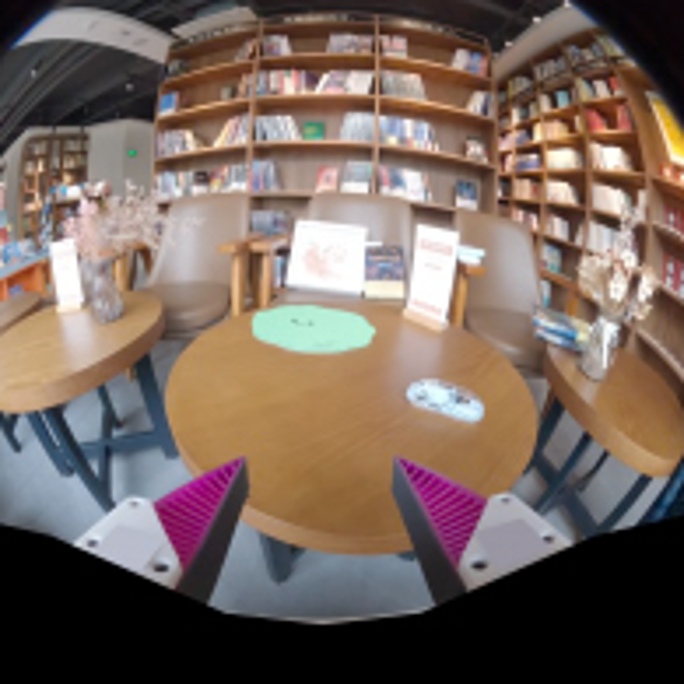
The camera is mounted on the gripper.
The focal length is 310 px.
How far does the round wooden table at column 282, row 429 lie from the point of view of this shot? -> 35.8cm
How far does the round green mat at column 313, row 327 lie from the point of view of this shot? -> 62.3cm
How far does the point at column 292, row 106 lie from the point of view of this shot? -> 179.1cm
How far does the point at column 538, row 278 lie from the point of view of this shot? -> 120.9cm
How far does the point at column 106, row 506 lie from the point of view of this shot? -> 56.1cm
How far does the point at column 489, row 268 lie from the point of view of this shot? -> 121.3cm
